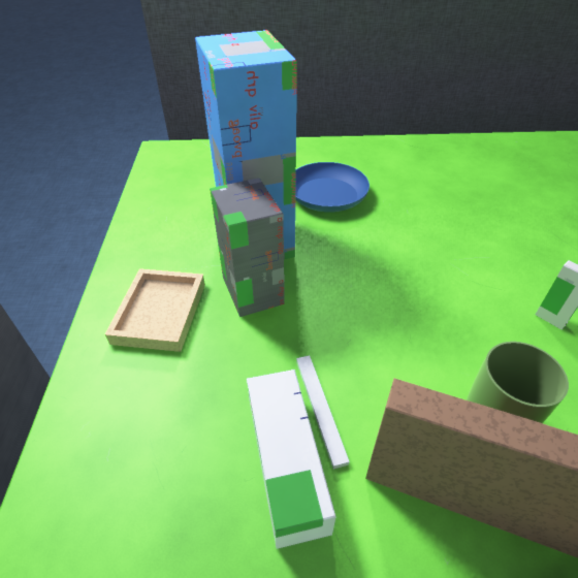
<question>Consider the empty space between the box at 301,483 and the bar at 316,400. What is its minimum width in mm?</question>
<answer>about 10mm</answer>
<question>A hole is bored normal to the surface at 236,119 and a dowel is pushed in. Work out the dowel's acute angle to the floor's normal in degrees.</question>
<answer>about 90 degrees</answer>
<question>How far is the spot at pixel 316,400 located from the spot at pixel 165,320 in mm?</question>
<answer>about 150mm</answer>
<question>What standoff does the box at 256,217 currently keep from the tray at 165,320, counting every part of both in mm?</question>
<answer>about 18mm</answer>
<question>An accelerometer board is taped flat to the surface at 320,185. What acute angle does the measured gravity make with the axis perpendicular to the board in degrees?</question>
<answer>about 0 degrees</answer>
